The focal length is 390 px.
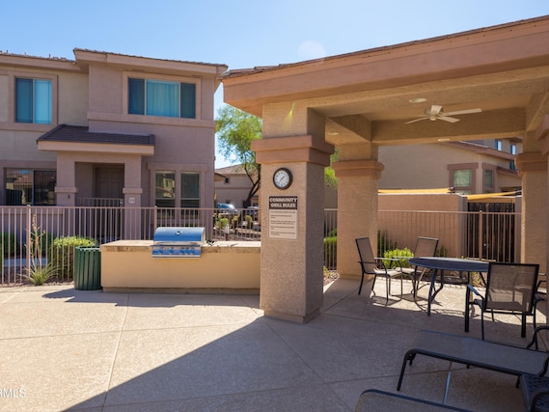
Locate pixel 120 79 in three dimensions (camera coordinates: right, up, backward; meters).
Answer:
(-5.89, 4.82, -14.71)

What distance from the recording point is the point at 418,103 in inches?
248

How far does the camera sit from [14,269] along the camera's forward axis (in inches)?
353

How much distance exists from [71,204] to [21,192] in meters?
2.78

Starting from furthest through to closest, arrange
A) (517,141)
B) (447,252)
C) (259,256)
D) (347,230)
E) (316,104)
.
1. (517,141)
2. (447,252)
3. (347,230)
4. (259,256)
5. (316,104)

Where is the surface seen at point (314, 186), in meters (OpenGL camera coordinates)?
(0.64, 0.31, -6.31)

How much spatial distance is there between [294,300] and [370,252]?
285 centimetres

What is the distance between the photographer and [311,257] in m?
6.24

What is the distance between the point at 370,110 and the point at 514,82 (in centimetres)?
207

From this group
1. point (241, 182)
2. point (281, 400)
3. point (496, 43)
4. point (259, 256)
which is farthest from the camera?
point (241, 182)

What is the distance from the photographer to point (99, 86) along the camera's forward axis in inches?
569

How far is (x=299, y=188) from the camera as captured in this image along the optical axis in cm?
612

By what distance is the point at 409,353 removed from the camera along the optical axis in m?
3.70

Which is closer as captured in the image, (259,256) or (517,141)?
(259,256)

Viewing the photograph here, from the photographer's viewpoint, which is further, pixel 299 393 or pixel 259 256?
pixel 259 256

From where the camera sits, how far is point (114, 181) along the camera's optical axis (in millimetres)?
15909

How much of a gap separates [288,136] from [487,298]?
365cm

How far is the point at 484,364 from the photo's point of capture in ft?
11.7

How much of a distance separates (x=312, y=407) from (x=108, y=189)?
47.4ft

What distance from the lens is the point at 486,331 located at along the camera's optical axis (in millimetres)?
5902

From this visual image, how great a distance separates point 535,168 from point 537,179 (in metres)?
0.24

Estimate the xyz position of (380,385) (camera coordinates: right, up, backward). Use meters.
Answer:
(1.09, -1.84, -4.03)

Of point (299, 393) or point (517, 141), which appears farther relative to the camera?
point (517, 141)
